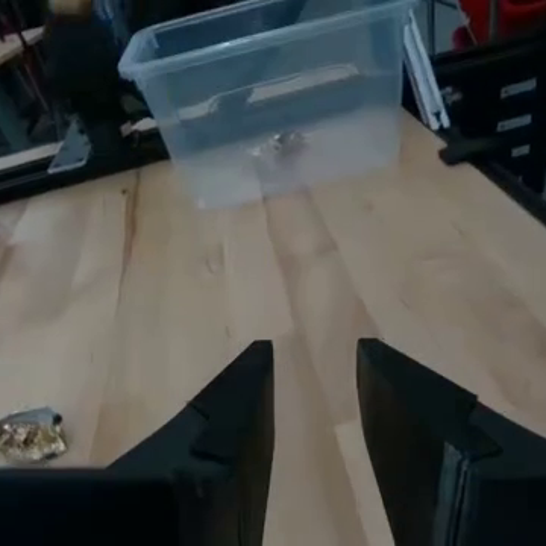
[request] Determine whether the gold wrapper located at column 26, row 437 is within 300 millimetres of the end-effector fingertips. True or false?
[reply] true
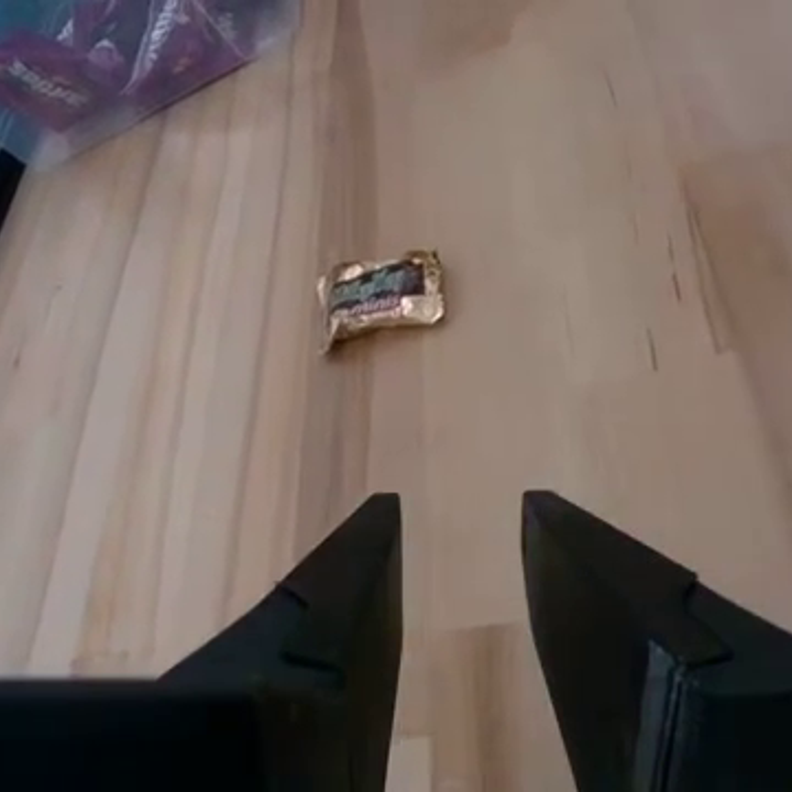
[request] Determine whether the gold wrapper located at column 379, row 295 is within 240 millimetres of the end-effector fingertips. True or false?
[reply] true
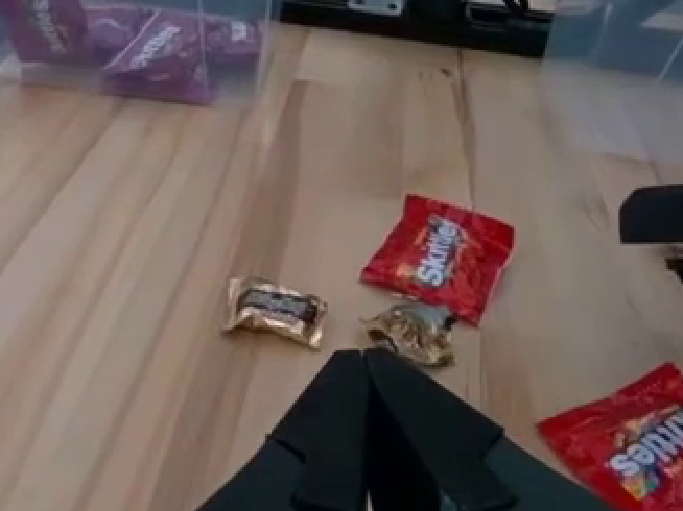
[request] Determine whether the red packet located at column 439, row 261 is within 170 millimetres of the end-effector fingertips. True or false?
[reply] false
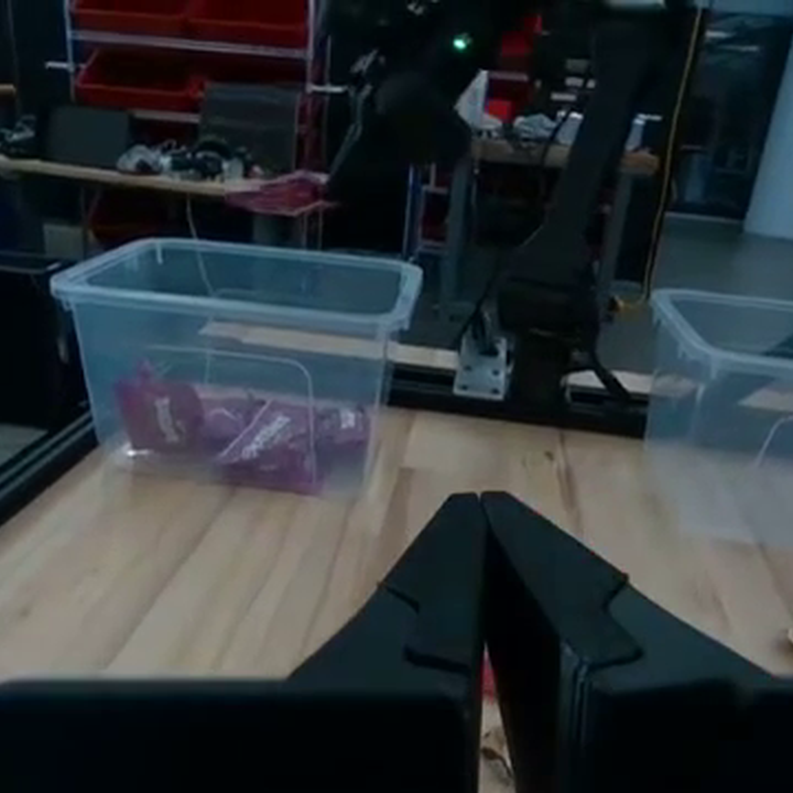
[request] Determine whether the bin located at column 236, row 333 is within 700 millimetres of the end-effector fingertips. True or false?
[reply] true
